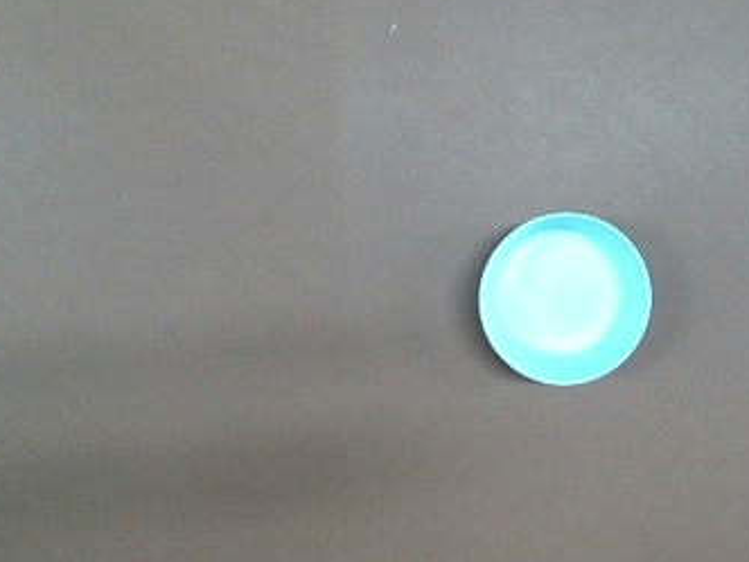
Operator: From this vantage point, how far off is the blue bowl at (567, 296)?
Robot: about 64.5 cm
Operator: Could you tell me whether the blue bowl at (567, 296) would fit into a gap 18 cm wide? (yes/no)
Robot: yes
